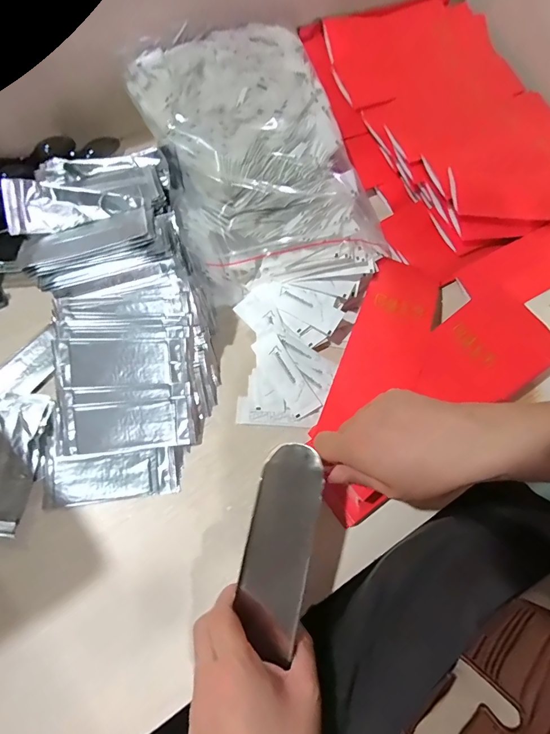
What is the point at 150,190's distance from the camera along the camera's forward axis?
1.205ft

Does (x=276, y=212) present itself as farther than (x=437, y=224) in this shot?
No

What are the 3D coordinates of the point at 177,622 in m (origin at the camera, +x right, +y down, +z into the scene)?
(-0.084, 0.220, 0.322)

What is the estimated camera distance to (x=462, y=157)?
483mm

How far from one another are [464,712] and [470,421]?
15.6 centimetres

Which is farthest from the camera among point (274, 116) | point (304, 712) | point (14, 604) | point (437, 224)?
point (437, 224)

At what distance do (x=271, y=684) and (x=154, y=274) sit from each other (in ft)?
1.12

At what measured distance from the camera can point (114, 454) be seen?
0.36 meters

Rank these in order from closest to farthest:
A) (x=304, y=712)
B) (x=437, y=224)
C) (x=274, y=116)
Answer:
(x=304, y=712) → (x=274, y=116) → (x=437, y=224)

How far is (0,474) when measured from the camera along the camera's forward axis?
348 millimetres

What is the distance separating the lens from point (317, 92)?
46.3cm

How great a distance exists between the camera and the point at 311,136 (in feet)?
1.42

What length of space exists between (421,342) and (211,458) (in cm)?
24.2

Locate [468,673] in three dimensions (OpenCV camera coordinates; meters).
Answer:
(0.105, 0.166, 0.203)

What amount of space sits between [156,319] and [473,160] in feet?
1.46

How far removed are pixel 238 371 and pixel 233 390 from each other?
0.91 inches

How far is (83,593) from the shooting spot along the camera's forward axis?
0.33 m

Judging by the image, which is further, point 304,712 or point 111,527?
point 111,527

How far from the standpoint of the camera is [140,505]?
1.158ft

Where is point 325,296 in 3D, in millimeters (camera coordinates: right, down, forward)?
(56, -77, 412)

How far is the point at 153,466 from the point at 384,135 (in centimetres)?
49.6

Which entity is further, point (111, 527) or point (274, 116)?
point (274, 116)

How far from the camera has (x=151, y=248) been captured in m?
0.34
